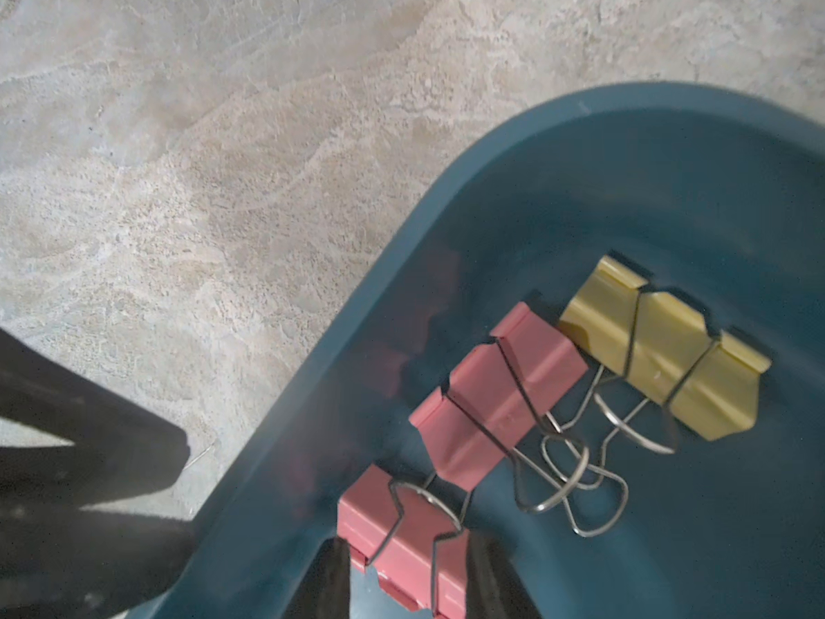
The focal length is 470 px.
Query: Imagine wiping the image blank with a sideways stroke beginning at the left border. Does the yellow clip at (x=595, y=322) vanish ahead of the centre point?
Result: no
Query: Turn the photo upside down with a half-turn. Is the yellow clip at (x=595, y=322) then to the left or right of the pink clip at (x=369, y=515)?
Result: left
